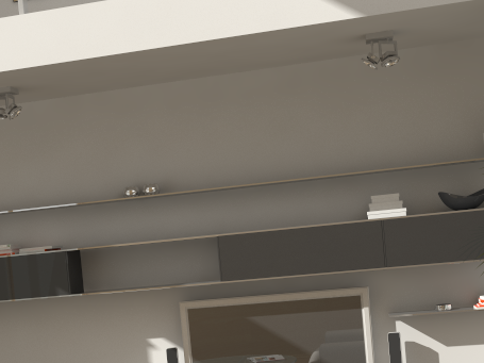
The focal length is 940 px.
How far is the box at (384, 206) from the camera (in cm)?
586.1
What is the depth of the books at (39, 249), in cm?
642.0
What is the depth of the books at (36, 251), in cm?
642.8
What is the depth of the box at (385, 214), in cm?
586.1
